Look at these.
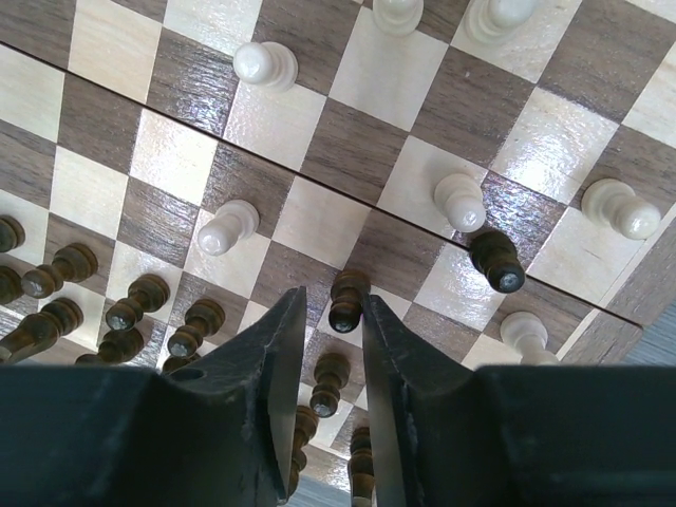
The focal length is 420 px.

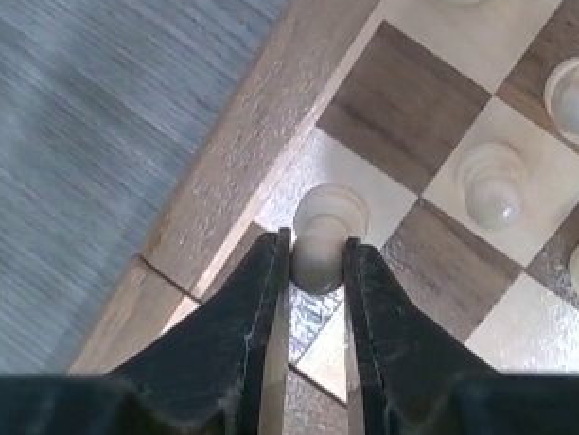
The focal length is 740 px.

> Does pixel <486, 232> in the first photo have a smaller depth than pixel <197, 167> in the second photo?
yes
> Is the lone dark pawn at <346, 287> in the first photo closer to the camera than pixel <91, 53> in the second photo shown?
yes
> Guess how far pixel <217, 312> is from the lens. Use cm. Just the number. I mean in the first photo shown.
17.4
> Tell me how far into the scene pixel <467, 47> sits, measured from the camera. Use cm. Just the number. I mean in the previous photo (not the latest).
13.0
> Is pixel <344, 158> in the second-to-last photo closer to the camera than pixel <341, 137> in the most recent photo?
yes
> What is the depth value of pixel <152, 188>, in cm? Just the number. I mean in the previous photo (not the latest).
16.1
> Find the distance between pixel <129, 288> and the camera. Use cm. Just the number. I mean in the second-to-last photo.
16.9
